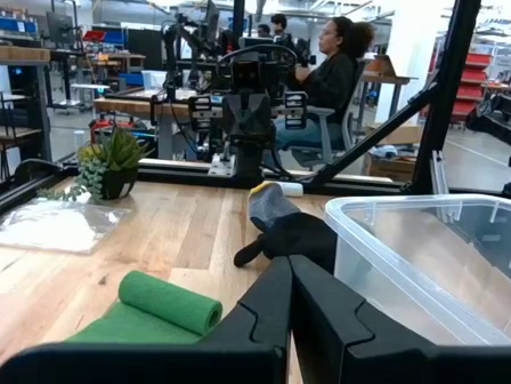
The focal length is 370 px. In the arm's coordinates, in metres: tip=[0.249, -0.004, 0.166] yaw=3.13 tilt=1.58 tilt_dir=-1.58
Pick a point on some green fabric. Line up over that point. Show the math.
Green fabric: pixel (180, 306)
Going straight down, the gripper lands: below the image
Offset right in the image ≈ -0.074 m
Offset up in the image ≈ 0.209 m
Image right, in the arm's axes = (cos(yaw), sin(yaw)) = (cos(3.13), sin(3.13)) = (-1.000, 0.012)
Image up, in the arm's axes = (-sin(yaw), cos(yaw)) = (-0.012, -1.000)
Move = offset right × image right + offset up × image up = -0.074 × (-1.000, 0.012) + 0.209 × (-0.012, -1.000) = (0.071, -0.210) m
Target = tip + move = (0.249, -0.004) + (0.071, -0.210) = (0.320, -0.214) m
Length of the move = √(0.071² + (-0.210)²) = 0.222 m
Already lined up (within 0.02 m)? 0.222 ≥ 0.02, so no
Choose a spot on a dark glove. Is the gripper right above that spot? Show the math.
Dark glove: pixel (299, 234)
Going straight down, the gripper lands: below the image
Offset right in the image ≈ 0.051 m
Offset up in the image ≈ 0.340 m
Image right, in the arm's axes = (cos(yaw), sin(yaw)) = (cos(3.13), sin(3.13)) = (-1.000, 0.012)
Image up, in the arm's axes = (-sin(yaw), cos(yaw)) = (-0.012, -1.000)
Move = offset right × image right + offset up × image up = 0.051 × (-1.000, 0.012) + 0.340 × (-0.012, -1.000) = (-0.055, -0.339) m
Target = tip + move = (0.249, -0.004) + (-0.055, -0.339) = (0.194, -0.343) m
Length of the move = √((-0.055)² + (-0.339)²) = 0.343 m
Lined up (within 0.02 m)? 0.343 ≥ 0.02, so no
